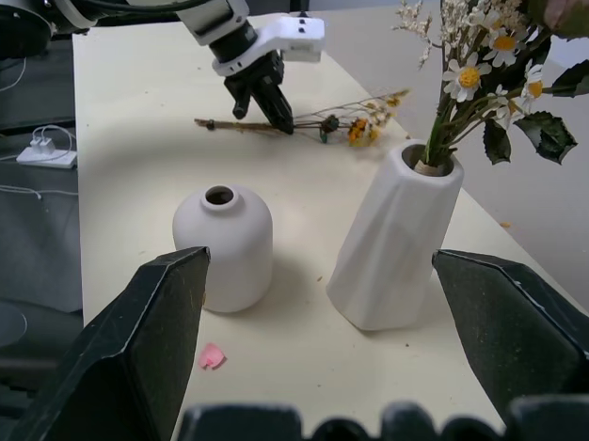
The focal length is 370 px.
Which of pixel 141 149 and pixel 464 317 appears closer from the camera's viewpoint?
pixel 464 317

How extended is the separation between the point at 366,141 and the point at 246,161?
0.16 m

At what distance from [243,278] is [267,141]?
0.24 m

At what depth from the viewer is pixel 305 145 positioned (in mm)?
463

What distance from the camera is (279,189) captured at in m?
0.41

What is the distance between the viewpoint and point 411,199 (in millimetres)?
215

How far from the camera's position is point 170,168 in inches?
16.22

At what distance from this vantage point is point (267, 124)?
0.48 metres

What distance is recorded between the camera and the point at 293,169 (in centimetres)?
43.0

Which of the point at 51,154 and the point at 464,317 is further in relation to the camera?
the point at 51,154

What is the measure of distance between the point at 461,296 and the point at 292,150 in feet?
1.24

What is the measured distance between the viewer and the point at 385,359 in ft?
0.95

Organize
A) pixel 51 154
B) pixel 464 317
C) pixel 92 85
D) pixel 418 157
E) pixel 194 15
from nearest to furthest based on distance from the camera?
pixel 464 317
pixel 418 157
pixel 194 15
pixel 92 85
pixel 51 154

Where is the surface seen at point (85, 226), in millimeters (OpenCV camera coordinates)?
(-198, 5, 346)

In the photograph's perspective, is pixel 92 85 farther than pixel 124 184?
Yes

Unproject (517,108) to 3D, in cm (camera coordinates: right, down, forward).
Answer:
(10.7, -5.4, 17.7)

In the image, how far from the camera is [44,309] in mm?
446

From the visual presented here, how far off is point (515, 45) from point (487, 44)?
11mm

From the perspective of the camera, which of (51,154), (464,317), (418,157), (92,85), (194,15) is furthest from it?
(51,154)

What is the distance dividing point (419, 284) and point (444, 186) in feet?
0.28

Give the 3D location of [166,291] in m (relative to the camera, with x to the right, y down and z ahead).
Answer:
(-0.025, 0.014, 0.070)

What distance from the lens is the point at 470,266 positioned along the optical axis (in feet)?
0.28

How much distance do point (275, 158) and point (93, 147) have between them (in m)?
0.21
